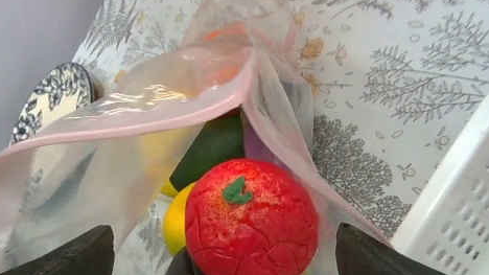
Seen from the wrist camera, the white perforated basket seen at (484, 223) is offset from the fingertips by 5 in to the right.
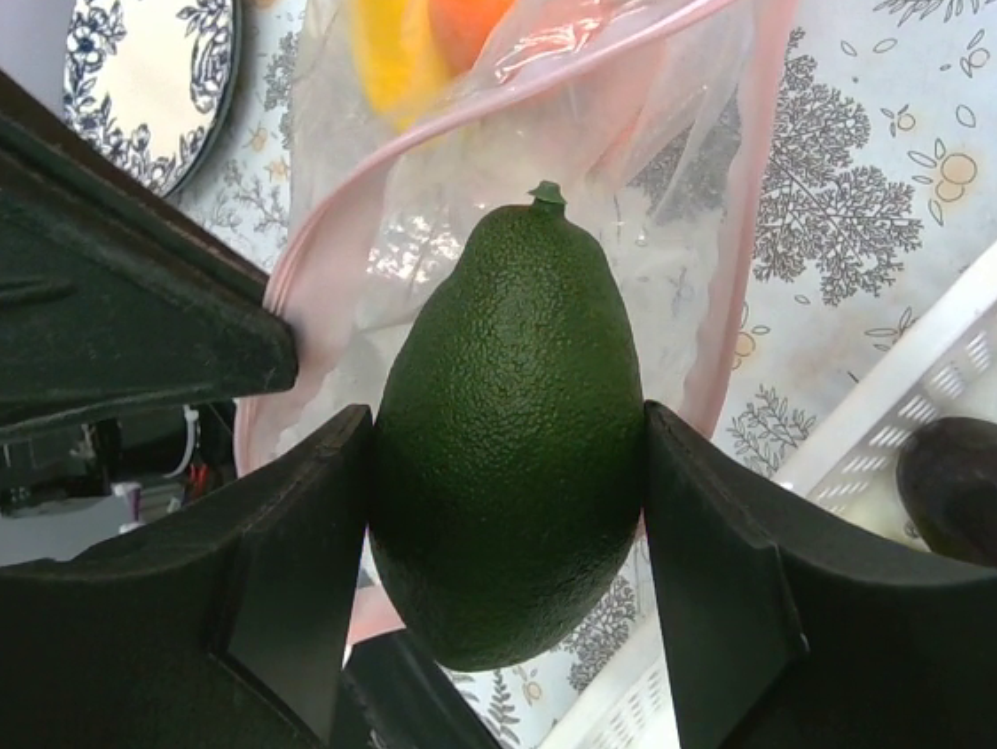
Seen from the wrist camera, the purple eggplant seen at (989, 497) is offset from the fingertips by 5 in to the right.
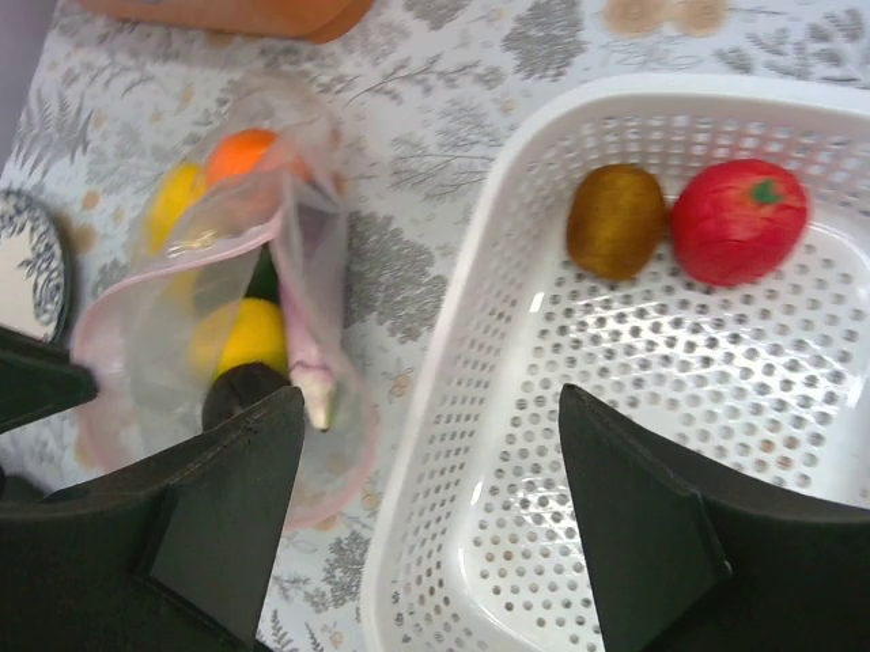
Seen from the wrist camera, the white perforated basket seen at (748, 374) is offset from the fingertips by 7 in to the right.
